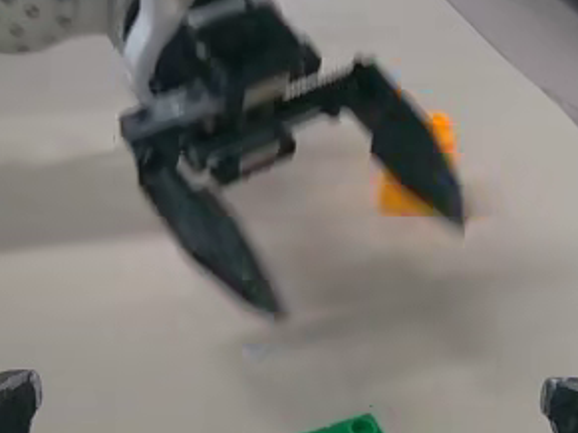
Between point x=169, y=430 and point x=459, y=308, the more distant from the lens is point x=459, y=308.
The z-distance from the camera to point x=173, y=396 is 29.2 centimeters.
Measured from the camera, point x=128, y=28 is 31.8 centimeters away.
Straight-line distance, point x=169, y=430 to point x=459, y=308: 13.8 centimeters.
